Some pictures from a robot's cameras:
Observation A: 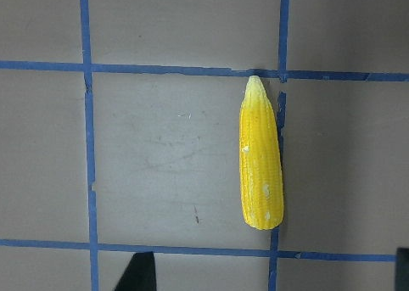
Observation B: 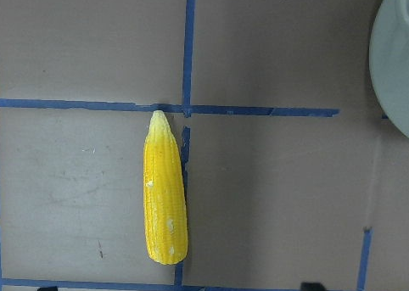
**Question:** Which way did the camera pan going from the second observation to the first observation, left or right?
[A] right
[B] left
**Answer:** [B]

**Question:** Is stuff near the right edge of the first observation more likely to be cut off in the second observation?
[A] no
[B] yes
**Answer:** [A]

